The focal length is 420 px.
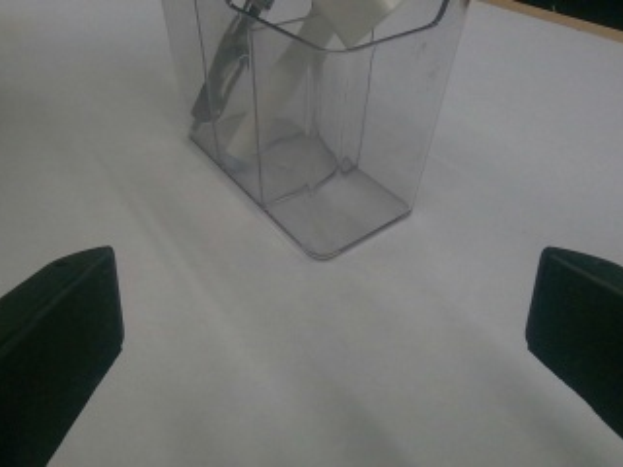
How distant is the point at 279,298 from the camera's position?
163 millimetres

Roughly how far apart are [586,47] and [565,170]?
0.190 m

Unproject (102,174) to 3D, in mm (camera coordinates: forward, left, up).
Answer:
(213, 109, 31)

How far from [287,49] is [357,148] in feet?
0.136

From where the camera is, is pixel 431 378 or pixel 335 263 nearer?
pixel 431 378

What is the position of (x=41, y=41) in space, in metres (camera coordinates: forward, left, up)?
(0.340, 0.229, 0.163)

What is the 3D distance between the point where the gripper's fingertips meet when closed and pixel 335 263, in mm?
67

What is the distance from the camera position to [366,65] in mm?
127

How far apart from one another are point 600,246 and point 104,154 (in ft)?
0.813

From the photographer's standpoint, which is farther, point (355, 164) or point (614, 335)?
point (355, 164)

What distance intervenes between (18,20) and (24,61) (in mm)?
104

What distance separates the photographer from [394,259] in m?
0.182

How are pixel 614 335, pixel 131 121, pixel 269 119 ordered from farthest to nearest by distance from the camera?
pixel 131 121 → pixel 269 119 → pixel 614 335

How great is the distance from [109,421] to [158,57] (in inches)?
11.36

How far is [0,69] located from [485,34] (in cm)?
39.3

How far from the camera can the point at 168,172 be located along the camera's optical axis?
0.715ft

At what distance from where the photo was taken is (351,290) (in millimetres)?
169

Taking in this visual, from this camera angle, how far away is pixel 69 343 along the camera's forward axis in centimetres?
6.0

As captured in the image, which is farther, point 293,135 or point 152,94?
point 152,94

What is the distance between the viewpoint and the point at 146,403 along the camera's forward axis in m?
0.129

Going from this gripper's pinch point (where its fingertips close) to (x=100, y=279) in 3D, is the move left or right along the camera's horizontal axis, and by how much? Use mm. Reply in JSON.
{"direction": "left", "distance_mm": 35}

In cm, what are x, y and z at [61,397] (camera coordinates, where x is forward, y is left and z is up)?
(5.8, 3.6, -2.4)

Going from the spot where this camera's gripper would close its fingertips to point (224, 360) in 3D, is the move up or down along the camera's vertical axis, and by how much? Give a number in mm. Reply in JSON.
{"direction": "down", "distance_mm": 37}

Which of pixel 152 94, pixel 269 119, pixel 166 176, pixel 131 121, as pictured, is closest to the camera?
pixel 269 119

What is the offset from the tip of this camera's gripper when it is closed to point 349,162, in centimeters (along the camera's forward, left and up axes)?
(3.9, -1.3, 3.2)

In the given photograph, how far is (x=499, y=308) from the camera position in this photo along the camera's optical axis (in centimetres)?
16.7

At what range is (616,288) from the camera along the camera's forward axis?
71mm
